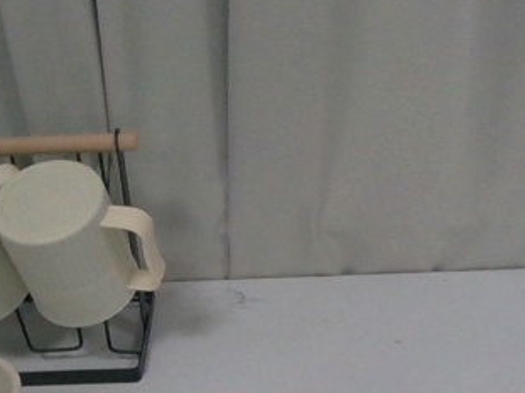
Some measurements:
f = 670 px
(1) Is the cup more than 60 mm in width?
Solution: Yep
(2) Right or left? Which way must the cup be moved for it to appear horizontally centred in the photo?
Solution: Right
